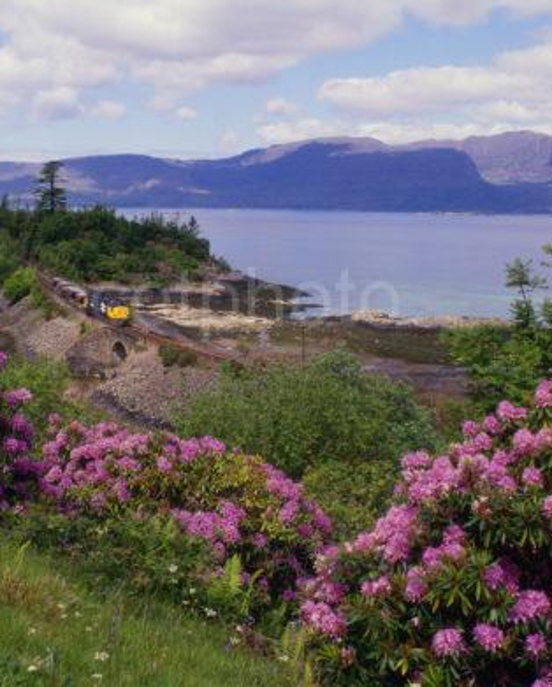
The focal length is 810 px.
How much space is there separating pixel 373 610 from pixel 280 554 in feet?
9.91

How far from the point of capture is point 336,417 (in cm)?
2409

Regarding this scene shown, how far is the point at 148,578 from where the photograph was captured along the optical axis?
805 cm

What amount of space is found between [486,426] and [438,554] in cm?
174

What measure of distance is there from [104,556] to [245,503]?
272 cm

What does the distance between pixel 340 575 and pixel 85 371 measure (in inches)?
2002

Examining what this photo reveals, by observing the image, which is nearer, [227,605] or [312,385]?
[227,605]

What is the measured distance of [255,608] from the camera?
948 cm

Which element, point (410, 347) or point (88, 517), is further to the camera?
point (410, 347)

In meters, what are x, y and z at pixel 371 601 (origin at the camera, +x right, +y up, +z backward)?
(0.84, -2.29, -7.41)

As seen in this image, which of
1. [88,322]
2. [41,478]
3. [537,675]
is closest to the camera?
[537,675]

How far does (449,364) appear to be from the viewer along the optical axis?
66.9m

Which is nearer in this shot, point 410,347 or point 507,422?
point 507,422

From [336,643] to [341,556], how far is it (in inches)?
37.3

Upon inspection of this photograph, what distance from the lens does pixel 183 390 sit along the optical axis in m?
48.0

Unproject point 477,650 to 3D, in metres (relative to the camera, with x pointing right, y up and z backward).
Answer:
(1.62, -2.48, -6.81)

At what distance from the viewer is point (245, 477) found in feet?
35.8

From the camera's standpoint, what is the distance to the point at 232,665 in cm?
645

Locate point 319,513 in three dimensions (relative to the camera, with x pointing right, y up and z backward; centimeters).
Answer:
(57, -232, -1125)

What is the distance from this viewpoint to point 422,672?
6.93 metres

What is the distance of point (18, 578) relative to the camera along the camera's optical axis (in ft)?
20.1

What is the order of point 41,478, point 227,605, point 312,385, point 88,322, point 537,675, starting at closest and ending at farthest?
point 537,675 < point 227,605 < point 41,478 < point 312,385 < point 88,322

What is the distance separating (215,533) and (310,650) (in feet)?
7.46
